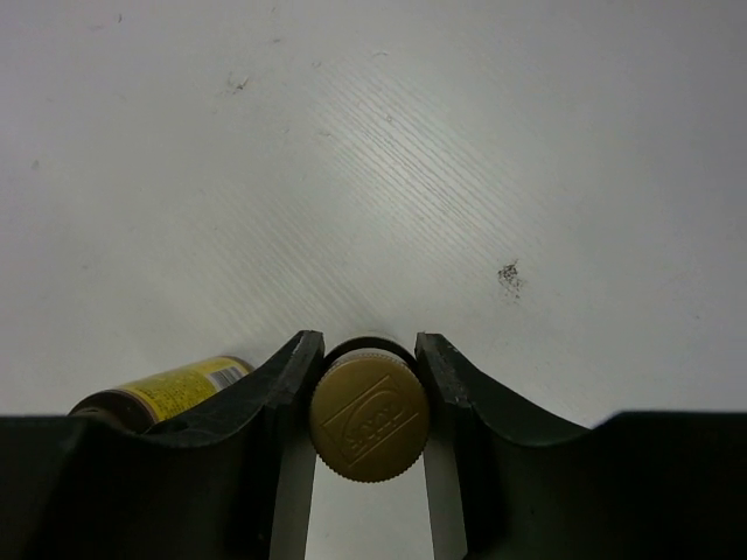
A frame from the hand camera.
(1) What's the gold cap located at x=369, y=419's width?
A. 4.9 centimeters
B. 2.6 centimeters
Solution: B. 2.6 centimeters
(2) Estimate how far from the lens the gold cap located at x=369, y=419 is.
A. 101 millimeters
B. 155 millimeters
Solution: A. 101 millimeters
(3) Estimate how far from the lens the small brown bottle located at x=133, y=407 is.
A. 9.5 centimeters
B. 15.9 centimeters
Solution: B. 15.9 centimeters
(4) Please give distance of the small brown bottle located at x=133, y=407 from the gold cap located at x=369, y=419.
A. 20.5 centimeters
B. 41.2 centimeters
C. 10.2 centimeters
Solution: C. 10.2 centimeters
